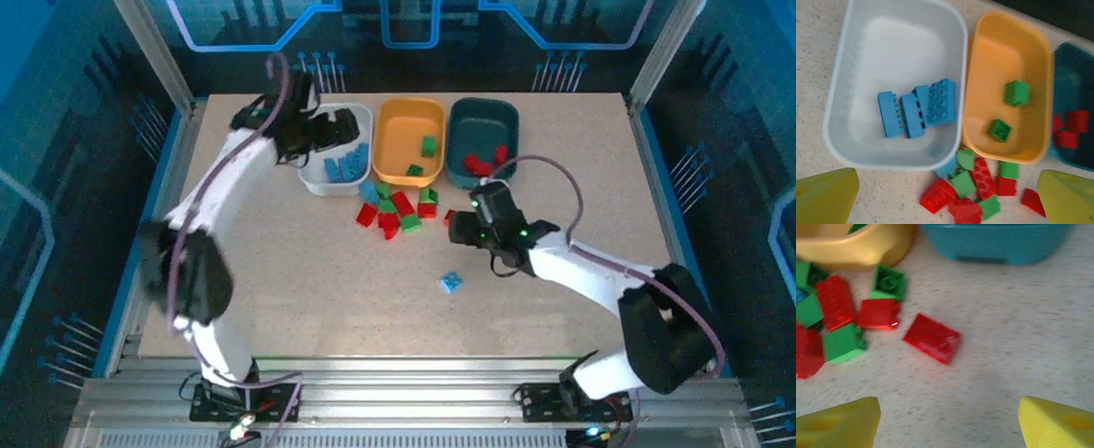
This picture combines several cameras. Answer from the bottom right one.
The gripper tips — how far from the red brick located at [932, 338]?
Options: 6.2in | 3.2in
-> 3.2in
